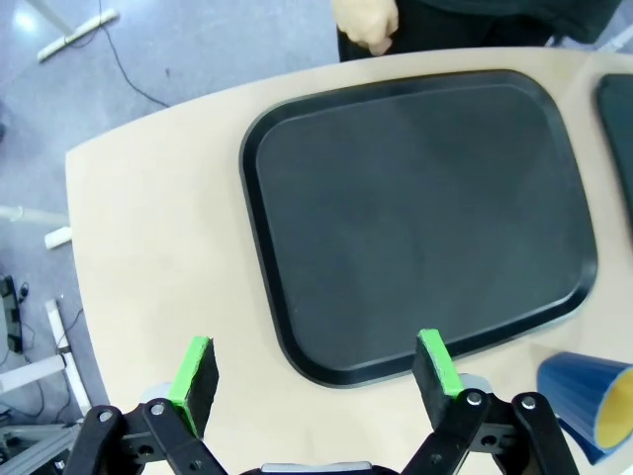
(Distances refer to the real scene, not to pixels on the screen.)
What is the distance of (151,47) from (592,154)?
5.176 feet

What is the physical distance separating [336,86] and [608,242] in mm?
357

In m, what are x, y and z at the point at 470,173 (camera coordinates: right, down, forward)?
(0.149, -0.067, 0.320)

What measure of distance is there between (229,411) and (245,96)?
30.7 cm

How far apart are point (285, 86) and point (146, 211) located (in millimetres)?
184

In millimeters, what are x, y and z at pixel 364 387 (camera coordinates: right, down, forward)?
(45, 134, 313)

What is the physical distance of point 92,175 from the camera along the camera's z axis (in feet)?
1.075

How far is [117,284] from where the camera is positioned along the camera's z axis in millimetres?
320

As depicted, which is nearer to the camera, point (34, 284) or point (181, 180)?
point (181, 180)

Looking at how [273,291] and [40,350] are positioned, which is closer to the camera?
[273,291]

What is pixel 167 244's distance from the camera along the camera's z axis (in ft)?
1.057

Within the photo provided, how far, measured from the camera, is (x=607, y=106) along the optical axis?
1.070 feet

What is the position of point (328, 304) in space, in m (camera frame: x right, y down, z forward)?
(0.011, 0.054, 0.314)

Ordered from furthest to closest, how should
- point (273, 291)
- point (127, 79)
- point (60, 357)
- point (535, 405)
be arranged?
point (127, 79) > point (60, 357) > point (273, 291) > point (535, 405)

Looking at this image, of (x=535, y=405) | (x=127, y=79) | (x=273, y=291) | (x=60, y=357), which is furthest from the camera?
(x=127, y=79)

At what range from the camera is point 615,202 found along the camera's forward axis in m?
0.322

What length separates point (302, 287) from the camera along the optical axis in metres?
0.315

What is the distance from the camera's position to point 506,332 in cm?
30.3

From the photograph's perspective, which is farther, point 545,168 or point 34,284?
point 34,284

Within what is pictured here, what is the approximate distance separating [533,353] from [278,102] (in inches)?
14.36

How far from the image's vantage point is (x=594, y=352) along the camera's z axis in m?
0.311

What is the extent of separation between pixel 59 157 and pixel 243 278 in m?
1.462

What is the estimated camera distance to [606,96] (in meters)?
0.327
